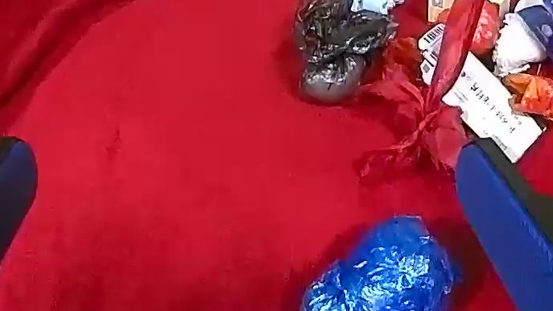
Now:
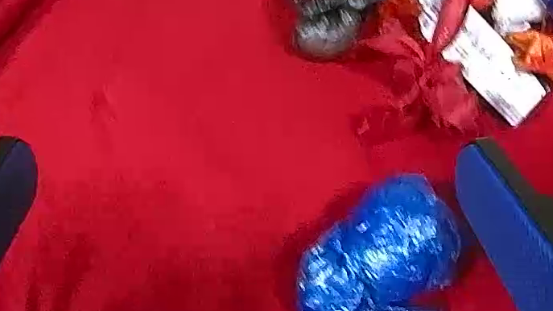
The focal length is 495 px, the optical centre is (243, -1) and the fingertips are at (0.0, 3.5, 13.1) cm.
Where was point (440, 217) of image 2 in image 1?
[433, 256]
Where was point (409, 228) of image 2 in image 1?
[403, 266]
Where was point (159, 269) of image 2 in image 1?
[171, 303]
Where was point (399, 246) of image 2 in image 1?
[394, 283]
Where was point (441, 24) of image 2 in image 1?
[440, 69]
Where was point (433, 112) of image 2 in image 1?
[432, 155]
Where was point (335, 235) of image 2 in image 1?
[335, 272]
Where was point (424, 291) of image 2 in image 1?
out of view
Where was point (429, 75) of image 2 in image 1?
[428, 119]
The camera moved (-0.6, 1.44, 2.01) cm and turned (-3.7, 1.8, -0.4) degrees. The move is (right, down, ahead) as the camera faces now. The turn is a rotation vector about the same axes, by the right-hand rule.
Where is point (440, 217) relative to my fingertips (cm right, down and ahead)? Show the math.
Same point in image 1: (433, 256)
Lens distortion: too large to triangulate
Estimated depth ~ 22.1 cm
Right of the camera ~ 10.1 cm
Down from the camera ~ 11.2 cm
From the fingertips = (right, down, depth) - fingertips = (10.1, 11.2, 22.1) - (0.0, 3.5, 13.1) = (10.1, 7.7, 9.0) cm
Is that point where the fingertips would close? no
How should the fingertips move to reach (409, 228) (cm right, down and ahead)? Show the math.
Same point in image 1: (403, 266)
Lens distortion: too large to triangulate
Estimated depth ~ 21.7 cm
Right of the camera ~ 8.2 cm
Down from the camera ~ 11.4 cm
From the fingertips = (right, down, depth) - fingertips = (8.2, 11.4, 21.7) - (0.0, 3.5, 13.1) = (8.2, 7.9, 8.6) cm
Is that point where the fingertips would close? no
